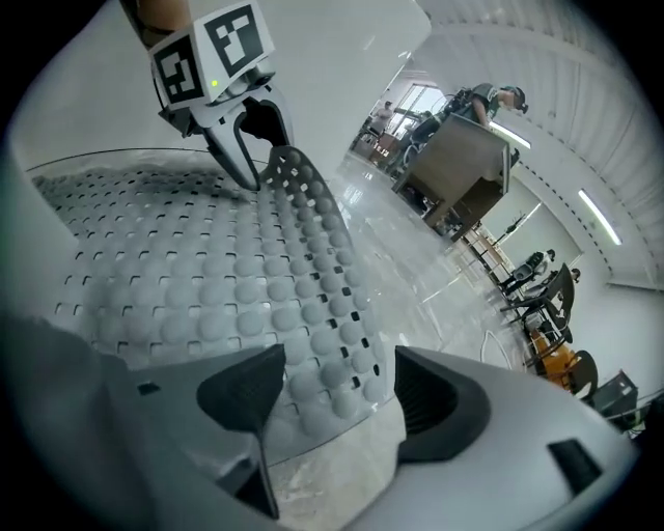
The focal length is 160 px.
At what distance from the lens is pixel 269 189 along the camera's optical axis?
22.4 cm

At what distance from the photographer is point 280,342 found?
0.114m

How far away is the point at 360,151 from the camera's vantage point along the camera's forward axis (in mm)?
2944

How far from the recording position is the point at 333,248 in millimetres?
197

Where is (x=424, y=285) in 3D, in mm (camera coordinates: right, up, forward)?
(198, -38, 315)

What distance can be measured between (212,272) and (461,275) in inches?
33.18

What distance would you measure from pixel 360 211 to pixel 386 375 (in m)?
0.369

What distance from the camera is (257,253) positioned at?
0.156m

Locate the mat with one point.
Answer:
[187, 279]

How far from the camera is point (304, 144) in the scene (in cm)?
32.6

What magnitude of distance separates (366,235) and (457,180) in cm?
93.2

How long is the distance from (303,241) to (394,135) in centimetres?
413.3

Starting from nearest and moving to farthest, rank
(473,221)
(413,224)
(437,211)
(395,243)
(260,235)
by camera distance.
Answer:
1. (260,235)
2. (395,243)
3. (413,224)
4. (437,211)
5. (473,221)

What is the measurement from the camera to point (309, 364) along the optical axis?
115 mm

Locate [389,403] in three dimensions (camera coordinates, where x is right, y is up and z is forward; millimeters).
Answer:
(54, -133, 121)

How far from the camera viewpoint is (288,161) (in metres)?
0.200

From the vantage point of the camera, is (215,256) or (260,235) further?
(260,235)

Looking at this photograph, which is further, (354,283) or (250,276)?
(354,283)
